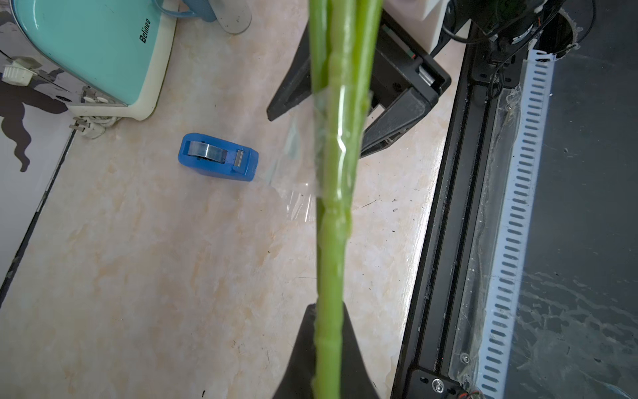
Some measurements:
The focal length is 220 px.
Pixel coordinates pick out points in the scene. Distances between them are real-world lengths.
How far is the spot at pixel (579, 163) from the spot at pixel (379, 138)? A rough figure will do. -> approx 15 in
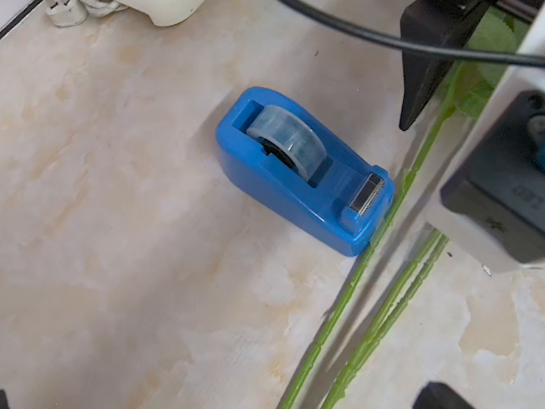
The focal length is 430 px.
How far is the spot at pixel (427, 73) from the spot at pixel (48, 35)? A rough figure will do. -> approx 15 in
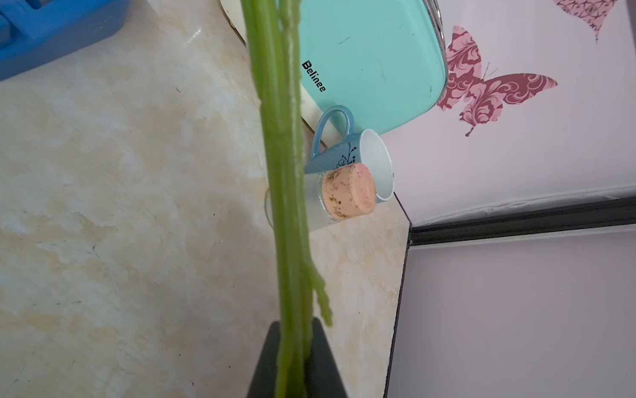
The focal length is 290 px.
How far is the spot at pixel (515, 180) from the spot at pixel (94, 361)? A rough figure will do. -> approx 27 in
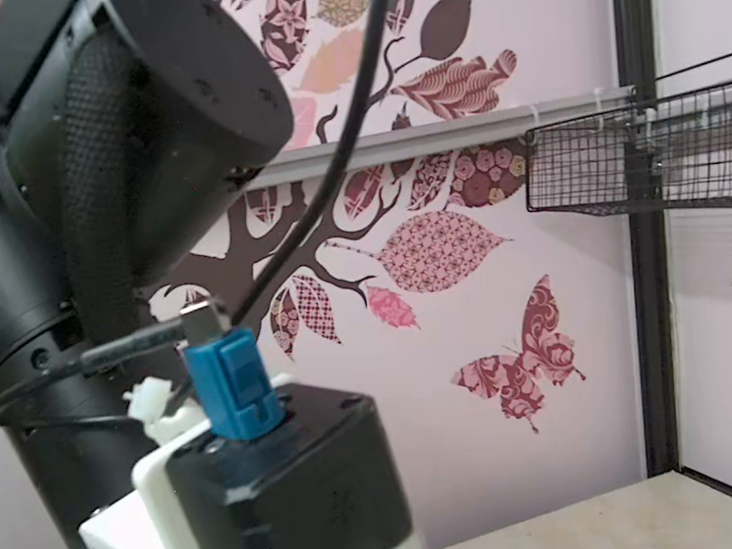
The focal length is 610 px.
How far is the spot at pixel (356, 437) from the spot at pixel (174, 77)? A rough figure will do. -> approx 4 in
